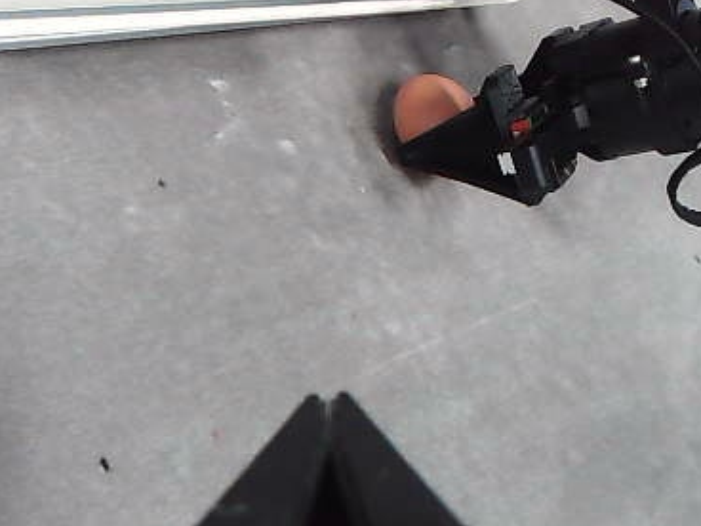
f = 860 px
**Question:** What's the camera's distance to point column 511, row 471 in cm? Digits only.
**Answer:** 39.7

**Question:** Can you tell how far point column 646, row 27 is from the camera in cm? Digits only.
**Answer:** 36.4

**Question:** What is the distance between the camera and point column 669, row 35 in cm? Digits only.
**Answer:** 34.8

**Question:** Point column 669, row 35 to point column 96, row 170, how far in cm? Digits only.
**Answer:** 24.0

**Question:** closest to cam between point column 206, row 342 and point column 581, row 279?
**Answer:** point column 206, row 342

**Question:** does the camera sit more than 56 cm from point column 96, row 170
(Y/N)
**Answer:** N

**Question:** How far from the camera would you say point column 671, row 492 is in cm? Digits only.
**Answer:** 44.2

